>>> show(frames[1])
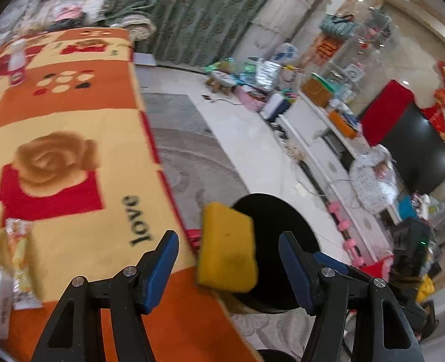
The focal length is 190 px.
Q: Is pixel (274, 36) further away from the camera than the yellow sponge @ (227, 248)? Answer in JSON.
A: {"result": true}
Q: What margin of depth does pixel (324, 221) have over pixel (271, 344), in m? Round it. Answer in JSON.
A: {"result_m": 0.68}
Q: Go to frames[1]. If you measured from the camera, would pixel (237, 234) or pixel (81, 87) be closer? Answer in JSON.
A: {"result": "pixel (237, 234)"}
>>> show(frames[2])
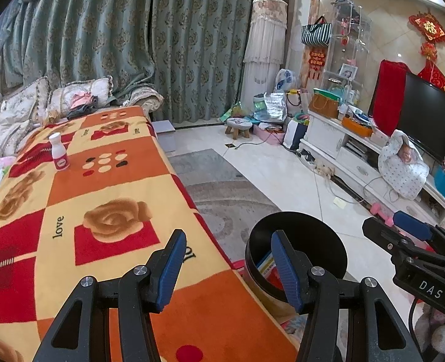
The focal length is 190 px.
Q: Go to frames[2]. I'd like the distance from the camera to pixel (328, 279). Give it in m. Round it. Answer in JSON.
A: {"result_m": 0.07}
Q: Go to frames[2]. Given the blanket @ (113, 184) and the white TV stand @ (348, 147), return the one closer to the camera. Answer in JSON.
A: {"result": "blanket"}
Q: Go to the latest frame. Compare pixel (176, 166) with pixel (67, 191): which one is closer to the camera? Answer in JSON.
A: {"result": "pixel (67, 191)"}
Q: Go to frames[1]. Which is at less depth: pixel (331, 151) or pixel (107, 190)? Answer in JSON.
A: {"result": "pixel (107, 190)"}
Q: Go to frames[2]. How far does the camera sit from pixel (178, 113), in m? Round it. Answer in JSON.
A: {"result_m": 2.11}
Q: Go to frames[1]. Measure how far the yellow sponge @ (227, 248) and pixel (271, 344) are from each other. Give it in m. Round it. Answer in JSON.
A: {"result_m": 0.72}
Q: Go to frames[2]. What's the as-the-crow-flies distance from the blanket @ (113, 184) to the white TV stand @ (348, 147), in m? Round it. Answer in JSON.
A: {"result_m": 1.65}
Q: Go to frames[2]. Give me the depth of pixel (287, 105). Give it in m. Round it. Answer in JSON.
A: {"result_m": 1.88}
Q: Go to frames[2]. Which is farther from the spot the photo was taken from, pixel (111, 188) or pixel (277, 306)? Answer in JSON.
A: {"result": "pixel (111, 188)"}
